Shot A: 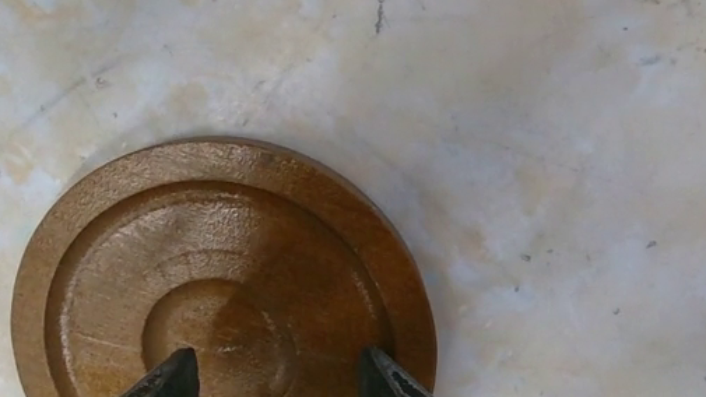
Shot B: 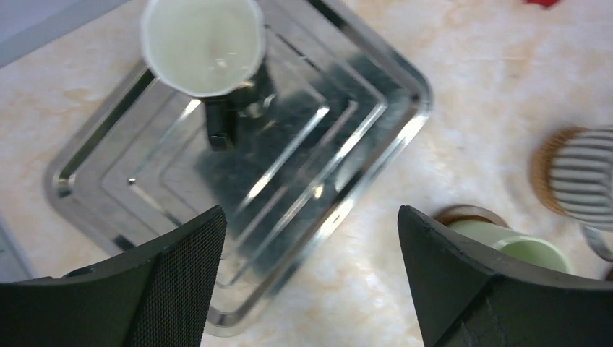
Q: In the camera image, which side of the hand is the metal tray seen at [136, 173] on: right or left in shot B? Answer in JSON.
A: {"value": "left"}
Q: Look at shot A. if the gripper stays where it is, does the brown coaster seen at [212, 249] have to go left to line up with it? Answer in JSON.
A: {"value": false}
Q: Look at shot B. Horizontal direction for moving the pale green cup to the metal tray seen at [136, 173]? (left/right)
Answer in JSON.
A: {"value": "left"}
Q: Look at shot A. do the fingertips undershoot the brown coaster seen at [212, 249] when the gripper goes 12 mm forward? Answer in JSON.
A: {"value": true}
